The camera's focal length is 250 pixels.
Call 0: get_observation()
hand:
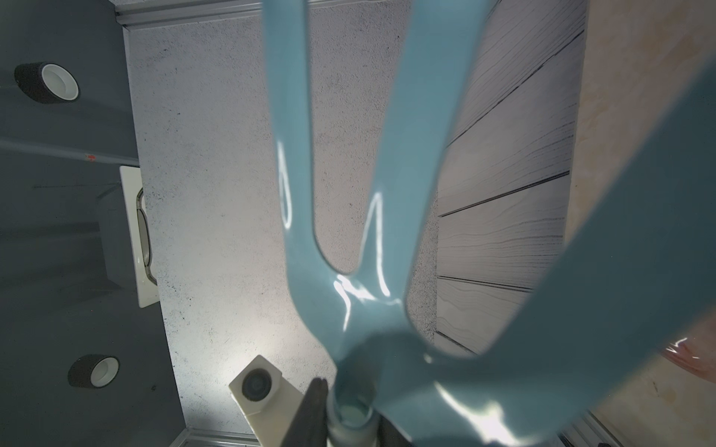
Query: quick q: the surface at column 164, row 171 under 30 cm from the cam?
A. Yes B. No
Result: B
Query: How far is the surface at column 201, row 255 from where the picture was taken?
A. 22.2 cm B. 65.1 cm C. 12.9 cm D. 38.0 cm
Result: B
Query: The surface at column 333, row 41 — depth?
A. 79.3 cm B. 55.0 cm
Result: B
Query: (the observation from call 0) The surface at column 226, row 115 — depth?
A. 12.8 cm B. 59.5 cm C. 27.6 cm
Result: B
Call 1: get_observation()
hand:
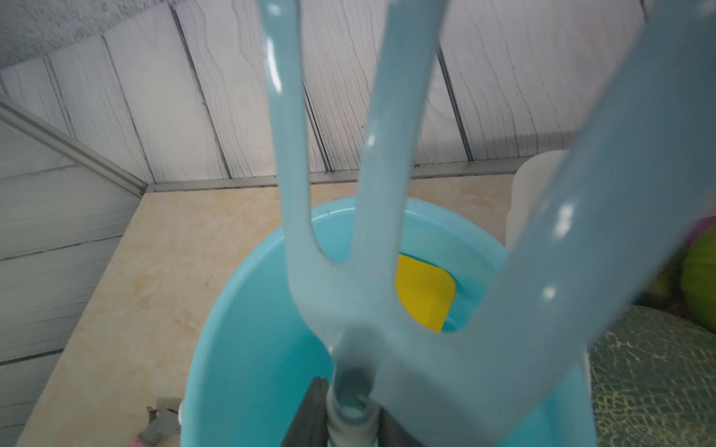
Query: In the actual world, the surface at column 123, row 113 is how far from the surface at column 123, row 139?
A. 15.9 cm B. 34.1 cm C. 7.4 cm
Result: C
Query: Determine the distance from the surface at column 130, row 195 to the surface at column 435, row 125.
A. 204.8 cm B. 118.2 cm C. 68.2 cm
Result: C
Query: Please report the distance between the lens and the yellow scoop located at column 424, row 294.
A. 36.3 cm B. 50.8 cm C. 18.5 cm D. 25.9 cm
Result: C
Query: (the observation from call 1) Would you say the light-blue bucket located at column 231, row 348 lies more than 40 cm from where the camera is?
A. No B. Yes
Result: A
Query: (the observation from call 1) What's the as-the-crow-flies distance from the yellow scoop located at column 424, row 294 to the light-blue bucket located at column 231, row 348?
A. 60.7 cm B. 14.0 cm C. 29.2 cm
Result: B
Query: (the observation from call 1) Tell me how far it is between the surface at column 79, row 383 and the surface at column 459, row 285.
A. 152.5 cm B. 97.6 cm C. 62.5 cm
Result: C
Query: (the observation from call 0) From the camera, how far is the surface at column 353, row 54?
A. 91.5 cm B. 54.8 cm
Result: B
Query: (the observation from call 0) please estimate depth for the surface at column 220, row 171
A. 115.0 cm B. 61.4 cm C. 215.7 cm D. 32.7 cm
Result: B
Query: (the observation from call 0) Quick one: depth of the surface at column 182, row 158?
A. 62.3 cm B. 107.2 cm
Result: A
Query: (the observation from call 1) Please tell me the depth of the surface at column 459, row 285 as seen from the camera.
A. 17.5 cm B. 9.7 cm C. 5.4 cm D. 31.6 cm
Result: A
